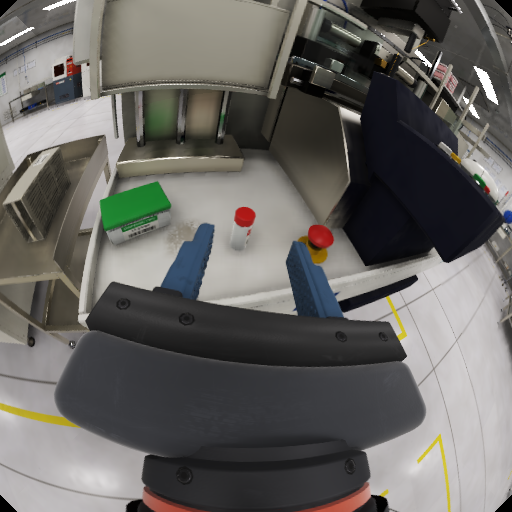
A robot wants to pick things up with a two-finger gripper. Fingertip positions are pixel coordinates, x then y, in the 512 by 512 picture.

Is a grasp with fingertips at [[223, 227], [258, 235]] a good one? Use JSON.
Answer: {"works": true}

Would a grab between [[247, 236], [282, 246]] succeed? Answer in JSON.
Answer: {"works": false, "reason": "finger_hits_object"}

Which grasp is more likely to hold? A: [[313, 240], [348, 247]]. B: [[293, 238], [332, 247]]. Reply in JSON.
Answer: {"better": "B", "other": "finger_hits_object"}

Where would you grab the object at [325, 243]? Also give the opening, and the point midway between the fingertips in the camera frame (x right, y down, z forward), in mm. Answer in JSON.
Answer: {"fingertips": [[296, 234], [330, 258]], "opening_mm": 60, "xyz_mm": [84, -14, 298]}

